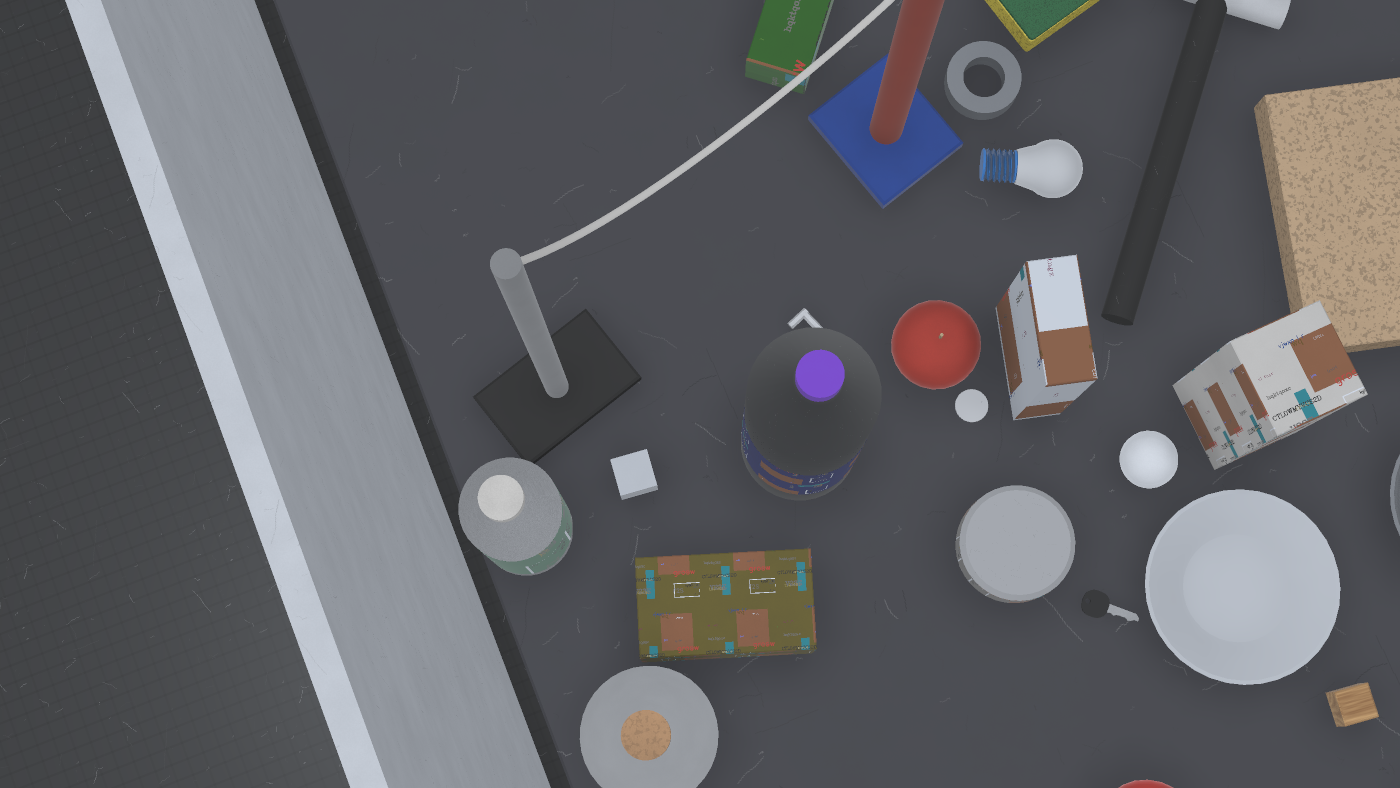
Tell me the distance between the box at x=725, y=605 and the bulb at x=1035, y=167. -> About 0.41 meters.
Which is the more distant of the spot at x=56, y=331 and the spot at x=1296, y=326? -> The spot at x=56, y=331.
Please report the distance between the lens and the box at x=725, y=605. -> About 1.56 meters.
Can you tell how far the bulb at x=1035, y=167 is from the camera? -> About 1.65 meters.
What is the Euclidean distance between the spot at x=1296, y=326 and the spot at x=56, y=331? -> About 1.53 meters.
